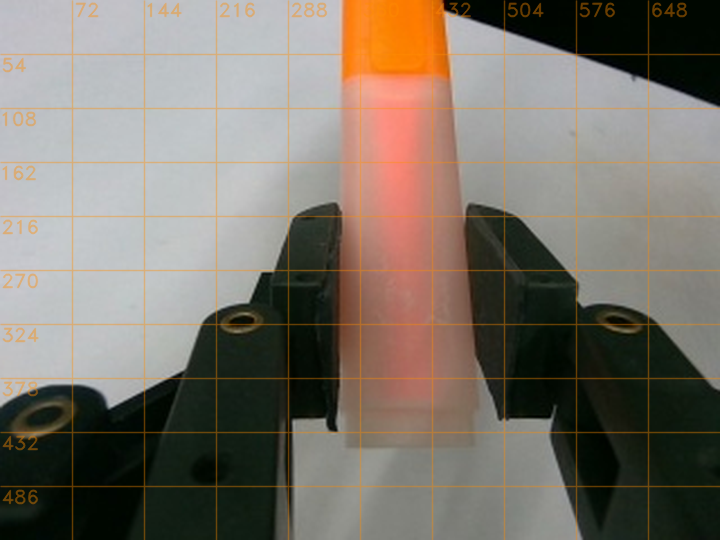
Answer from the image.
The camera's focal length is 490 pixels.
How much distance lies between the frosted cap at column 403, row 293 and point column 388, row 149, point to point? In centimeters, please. about 2.9 cm
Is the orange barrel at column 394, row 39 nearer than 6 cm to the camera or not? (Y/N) N
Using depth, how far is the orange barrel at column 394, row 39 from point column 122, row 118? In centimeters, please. about 16.0 cm
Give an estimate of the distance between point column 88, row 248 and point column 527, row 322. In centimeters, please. about 16.2 cm
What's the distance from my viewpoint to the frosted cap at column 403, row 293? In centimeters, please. about 9.2 cm
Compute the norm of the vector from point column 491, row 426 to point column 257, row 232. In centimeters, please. about 10.7 cm
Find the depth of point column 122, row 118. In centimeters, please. about 21.8 cm
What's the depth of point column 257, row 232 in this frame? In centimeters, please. about 18.6 cm
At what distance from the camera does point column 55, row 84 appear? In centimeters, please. about 22.9 cm
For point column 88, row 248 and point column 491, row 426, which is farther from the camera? point column 88, row 248
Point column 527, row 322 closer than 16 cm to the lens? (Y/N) Y
